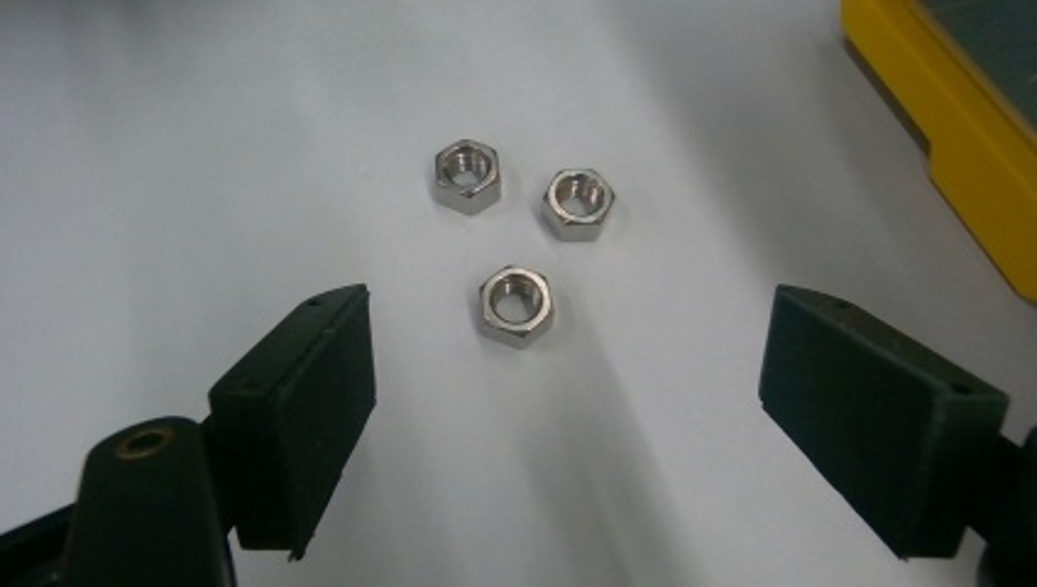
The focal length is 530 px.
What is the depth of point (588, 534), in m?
0.140
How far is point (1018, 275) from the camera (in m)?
0.166
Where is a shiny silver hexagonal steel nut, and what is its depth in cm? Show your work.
Pixel: (578, 199)
Edges: (578, 169), (578, 240)
Apparent size = 240 - 169 = 71 px
Physical size ≈ 2.3 cm
Depth = focal length × physical size / apparent size = 530 × 2.3 / 71 = 17.2 cm
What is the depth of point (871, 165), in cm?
18.9
